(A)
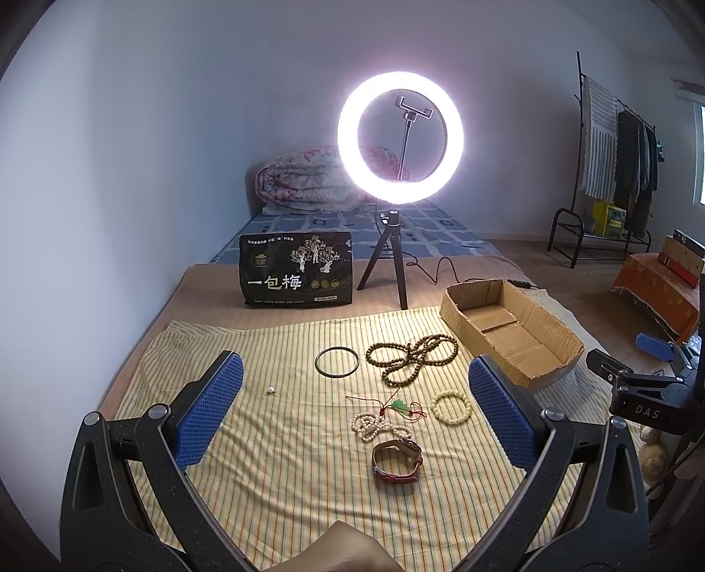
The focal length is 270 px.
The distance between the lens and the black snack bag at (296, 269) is 54.6 cm.
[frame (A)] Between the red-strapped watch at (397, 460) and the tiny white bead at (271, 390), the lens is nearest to the red-strapped watch.
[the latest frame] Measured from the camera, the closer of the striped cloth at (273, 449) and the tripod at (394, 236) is the striped cloth.
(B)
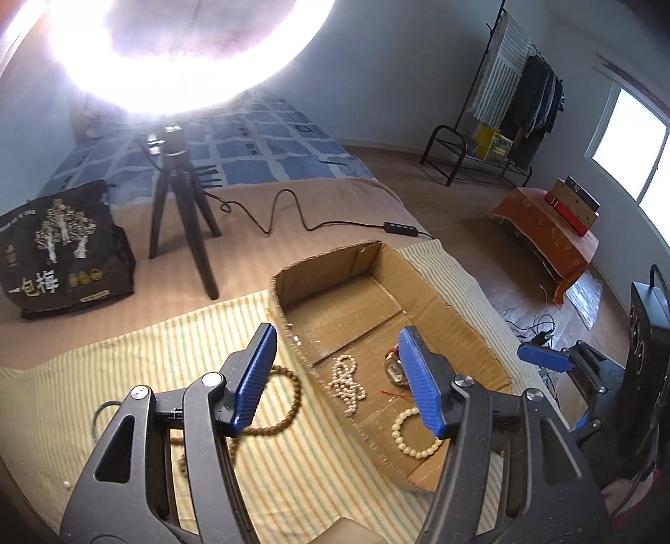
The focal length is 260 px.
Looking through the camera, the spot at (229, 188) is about 46.6 cm away.
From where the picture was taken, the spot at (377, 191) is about 58.1 cm away.
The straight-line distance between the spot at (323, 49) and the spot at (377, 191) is 125.9 cm.
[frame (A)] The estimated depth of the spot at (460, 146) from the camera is 47.8 cm.
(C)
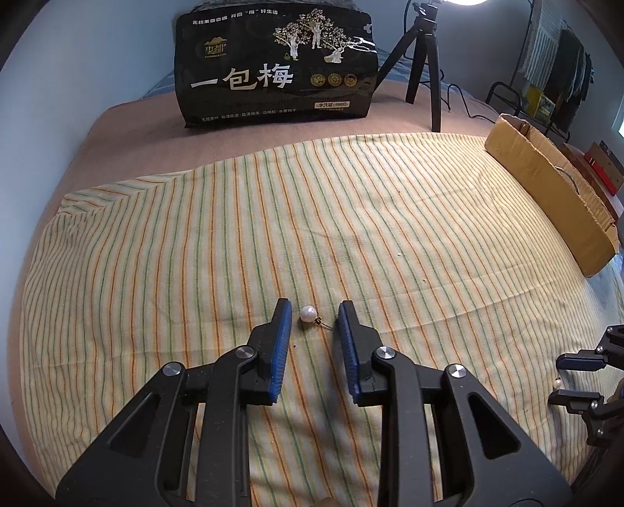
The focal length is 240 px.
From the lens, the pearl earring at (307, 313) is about 12.2 cm away.
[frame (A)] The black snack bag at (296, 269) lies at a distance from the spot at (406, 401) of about 33.1 cm.
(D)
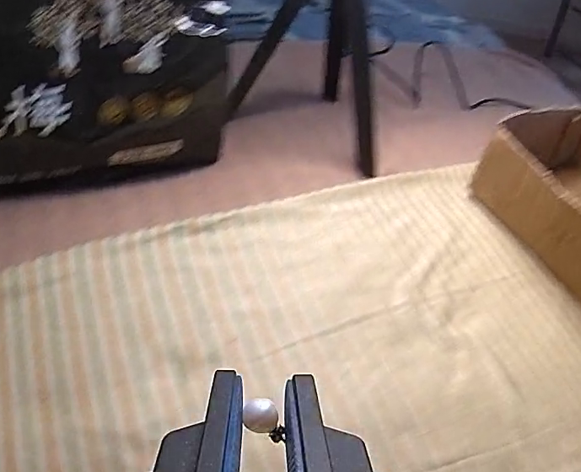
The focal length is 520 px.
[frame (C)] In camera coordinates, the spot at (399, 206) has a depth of 18.1 cm.
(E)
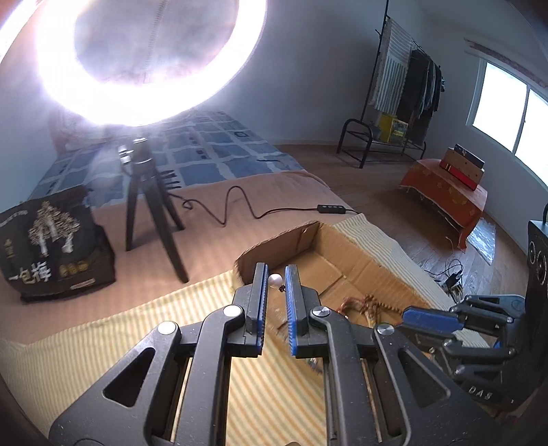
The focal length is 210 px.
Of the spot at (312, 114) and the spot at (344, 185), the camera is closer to the spot at (344, 185).
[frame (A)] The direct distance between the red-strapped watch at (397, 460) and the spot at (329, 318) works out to 31.5 cm.
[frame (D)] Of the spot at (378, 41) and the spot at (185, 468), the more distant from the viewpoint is the spot at (378, 41).
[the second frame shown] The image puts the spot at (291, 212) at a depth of 44.5 cm.
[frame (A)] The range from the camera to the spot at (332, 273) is 55.5 cm.
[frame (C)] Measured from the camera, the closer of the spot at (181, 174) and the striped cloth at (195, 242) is the striped cloth at (195, 242).
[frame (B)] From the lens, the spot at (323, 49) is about 114.6 cm away.
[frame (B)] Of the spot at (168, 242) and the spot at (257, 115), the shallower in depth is the spot at (168, 242).
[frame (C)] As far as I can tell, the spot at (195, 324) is 11.6 cm from the camera.
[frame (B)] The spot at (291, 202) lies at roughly 46.7 cm from the camera.
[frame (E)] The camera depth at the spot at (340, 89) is 174.8 cm.
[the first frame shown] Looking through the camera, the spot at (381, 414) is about 33.2 cm away.
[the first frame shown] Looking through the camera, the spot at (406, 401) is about 35.2 cm away.
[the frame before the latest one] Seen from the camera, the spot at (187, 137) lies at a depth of 34.0 cm.
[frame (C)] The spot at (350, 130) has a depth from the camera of 25.5 cm.
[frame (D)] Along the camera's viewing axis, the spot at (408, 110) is 48.3 cm out.
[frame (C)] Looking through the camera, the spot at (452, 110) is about 37.0 cm away.
